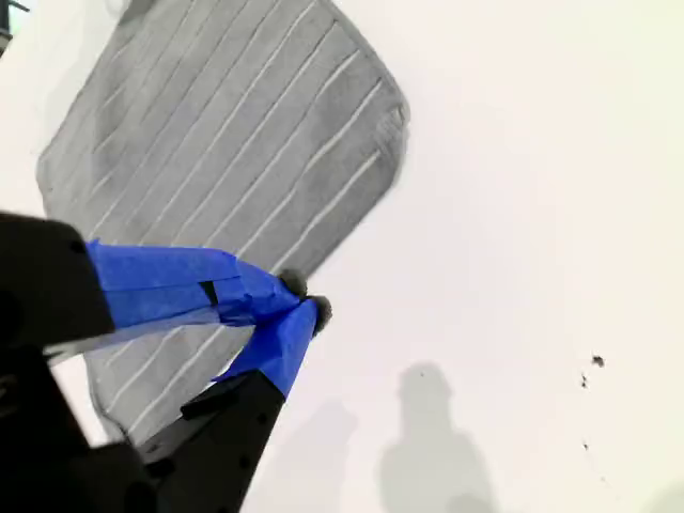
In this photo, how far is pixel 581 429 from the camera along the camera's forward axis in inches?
6.23

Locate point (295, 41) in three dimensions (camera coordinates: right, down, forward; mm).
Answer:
(-23, -98, 222)

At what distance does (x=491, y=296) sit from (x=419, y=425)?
57 millimetres

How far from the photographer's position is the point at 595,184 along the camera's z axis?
0.159m

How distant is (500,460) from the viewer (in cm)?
17.0

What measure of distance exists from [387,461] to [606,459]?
0.077m

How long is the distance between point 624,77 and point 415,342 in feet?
0.377

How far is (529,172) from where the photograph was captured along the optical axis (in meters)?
0.170

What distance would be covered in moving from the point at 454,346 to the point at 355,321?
0.139 feet

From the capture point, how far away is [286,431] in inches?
8.42

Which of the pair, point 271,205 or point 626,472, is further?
point 271,205

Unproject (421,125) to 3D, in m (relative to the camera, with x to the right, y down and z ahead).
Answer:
(0.030, -0.052, 0.192)

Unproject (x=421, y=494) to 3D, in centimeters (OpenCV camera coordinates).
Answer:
(2.8, 9.0, 18.3)

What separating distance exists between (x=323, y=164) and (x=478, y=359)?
0.335 ft

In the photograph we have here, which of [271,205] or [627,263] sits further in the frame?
[271,205]

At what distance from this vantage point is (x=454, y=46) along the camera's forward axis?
18.8 cm

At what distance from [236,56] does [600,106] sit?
0.167 meters

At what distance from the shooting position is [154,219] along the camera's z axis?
10.17 inches

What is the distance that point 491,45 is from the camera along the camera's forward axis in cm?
18.0

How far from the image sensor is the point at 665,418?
0.148 metres
